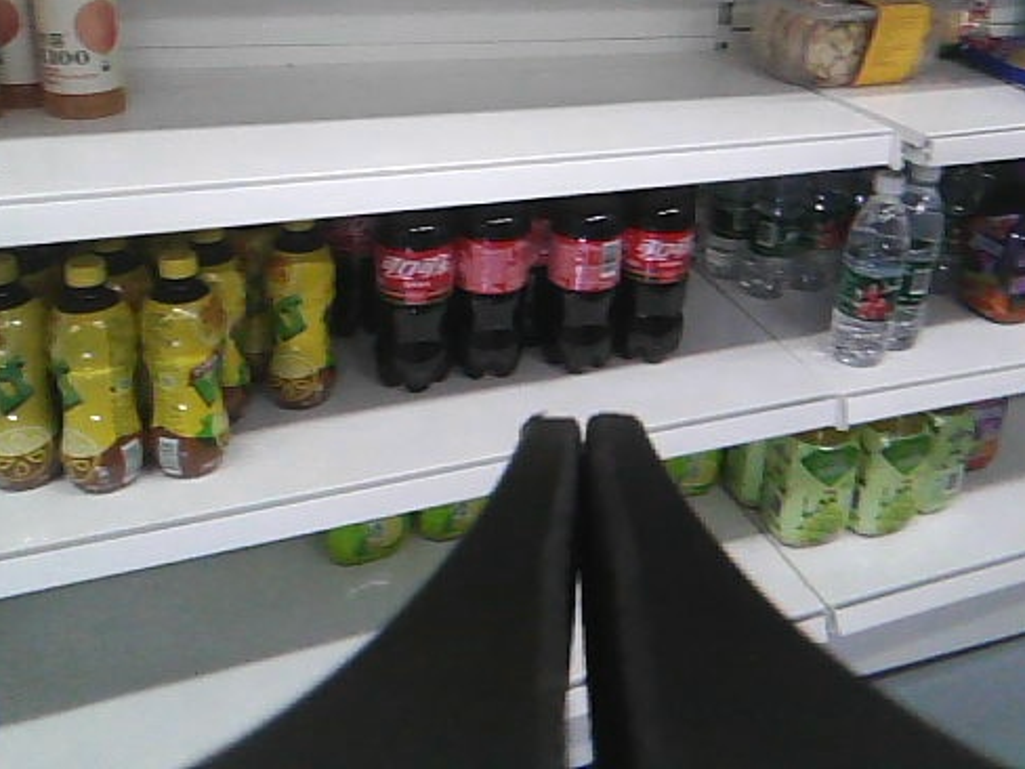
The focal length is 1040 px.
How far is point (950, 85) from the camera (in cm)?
116.2
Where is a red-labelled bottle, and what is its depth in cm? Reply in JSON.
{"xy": [658, 238], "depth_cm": 107.0}
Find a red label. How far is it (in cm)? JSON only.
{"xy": [410, 276], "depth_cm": 100.0}
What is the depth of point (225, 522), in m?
0.868
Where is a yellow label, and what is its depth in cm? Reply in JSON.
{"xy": [93, 347], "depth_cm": 83.4}
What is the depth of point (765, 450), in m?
1.253
